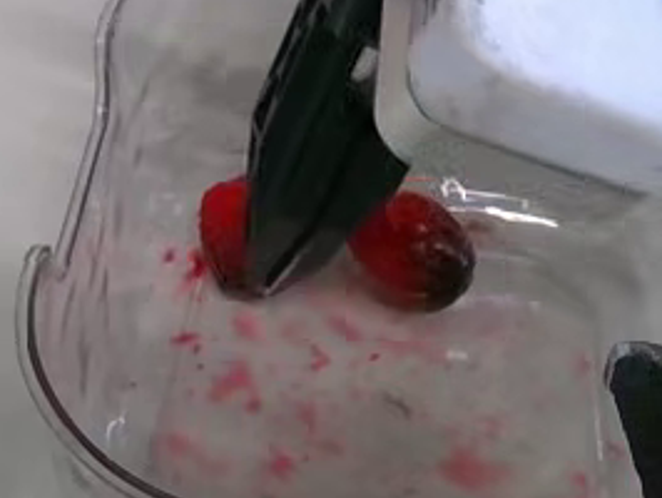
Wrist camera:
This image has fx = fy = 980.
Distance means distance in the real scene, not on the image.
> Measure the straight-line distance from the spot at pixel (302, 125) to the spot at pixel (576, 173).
about 9.0 cm
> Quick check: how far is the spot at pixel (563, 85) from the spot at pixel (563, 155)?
about 1.0 cm
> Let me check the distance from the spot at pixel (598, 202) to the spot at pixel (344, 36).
about 6.0 cm
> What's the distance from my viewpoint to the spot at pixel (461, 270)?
about 25.9 cm
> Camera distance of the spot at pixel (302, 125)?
about 20.2 cm
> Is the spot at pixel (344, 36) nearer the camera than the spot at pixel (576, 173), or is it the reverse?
the spot at pixel (576, 173)
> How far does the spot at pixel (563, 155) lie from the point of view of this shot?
about 11.8 cm
